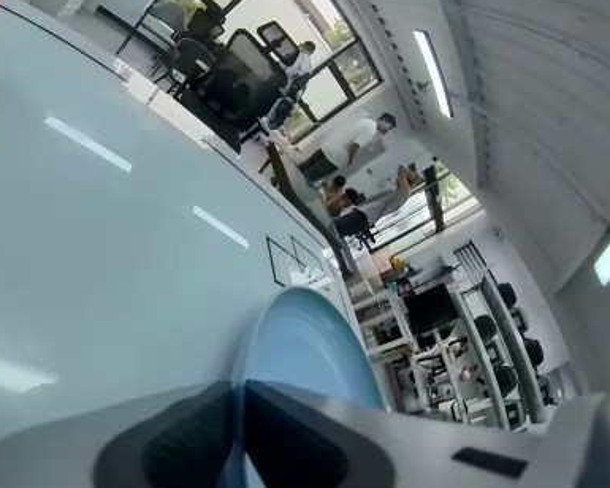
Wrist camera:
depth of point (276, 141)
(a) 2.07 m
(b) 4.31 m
(b)
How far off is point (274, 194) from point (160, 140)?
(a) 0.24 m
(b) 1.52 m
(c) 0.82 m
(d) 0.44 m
(a)
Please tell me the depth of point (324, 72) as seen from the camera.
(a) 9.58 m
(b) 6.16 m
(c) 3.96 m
(c)
